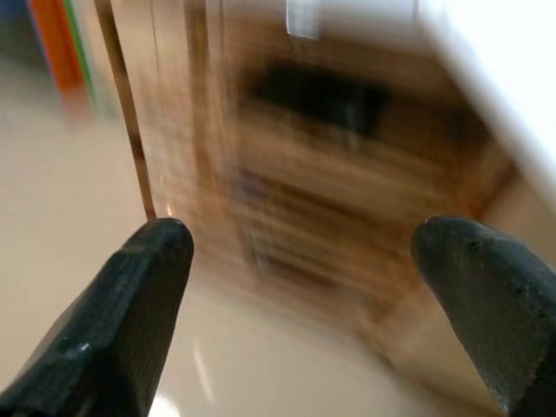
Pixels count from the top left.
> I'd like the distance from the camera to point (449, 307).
8.7 centimetres.
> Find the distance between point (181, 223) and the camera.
9.7 centimetres.
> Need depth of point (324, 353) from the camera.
83.7 centimetres.
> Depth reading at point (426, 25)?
34.5 centimetres.
